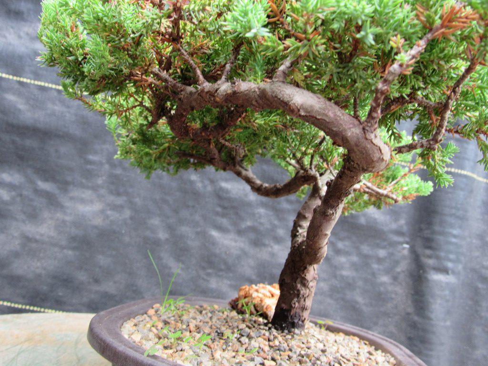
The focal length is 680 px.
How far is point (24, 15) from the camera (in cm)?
80.1
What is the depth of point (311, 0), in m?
0.40
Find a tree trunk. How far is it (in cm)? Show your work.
Position in the image: (310, 247)
Edges: (280, 328), (346, 159)
Apparent span = √((346 - 280)² + (328 - 159)²) = 181 px
True span ≈ 15.6 cm
Distance = focal length × true span / apparent span = 680 × 15.6 / 181 = 58.6 cm
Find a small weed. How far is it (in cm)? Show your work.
Position in the image: (165, 299)
Edges: (148, 249), (174, 312)
Apparent span = √((174 - 148)² + (312 - 249)²) = 68 px
True span ≈ 6.2 cm
Distance = focal length × true span / apparent span = 680 × 6.2 / 68 = 62.0 cm
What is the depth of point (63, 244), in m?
0.83
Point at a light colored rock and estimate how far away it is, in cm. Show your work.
Position in the image: (258, 299)
Edges: (230, 301), (279, 296)
Apparent span = √((279 - 230)² + (301 - 296)²) = 49 px
True span ≈ 4.6 cm
Distance = focal length × true span / apparent span = 680 × 4.6 / 49 = 63.8 cm
